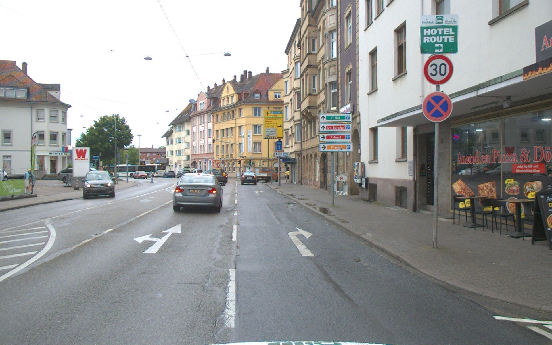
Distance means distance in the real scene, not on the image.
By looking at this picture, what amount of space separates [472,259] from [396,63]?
503 inches

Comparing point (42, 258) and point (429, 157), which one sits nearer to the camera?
point (42, 258)

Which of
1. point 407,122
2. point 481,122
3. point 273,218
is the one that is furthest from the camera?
point 407,122

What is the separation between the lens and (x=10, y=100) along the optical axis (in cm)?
6864

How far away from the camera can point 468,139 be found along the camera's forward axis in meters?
14.3

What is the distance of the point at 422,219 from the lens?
13872 mm

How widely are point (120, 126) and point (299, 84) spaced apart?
4184 cm

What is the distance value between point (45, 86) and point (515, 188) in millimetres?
81283

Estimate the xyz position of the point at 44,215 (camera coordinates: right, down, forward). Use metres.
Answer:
(-8.24, 1.53, 16.25)

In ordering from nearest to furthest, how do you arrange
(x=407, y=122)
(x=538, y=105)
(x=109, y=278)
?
(x=109, y=278) → (x=538, y=105) → (x=407, y=122)

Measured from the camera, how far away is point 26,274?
22.0ft

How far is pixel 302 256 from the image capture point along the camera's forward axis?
877cm

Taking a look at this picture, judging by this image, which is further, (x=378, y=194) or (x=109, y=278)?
(x=378, y=194)

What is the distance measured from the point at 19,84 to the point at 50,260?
72.6m

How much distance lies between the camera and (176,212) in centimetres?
1657

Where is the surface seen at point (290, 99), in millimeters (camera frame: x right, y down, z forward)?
(1258, -8352, 58310)

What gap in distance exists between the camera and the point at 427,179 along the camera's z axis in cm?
1678

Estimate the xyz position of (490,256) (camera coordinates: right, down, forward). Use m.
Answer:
(3.76, 1.48, 8.32)

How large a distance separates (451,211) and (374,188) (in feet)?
28.7

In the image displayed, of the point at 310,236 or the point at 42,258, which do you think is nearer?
the point at 42,258

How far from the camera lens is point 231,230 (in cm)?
1227

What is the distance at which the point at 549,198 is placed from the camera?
8.93 metres

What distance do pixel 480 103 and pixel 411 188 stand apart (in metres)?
6.42
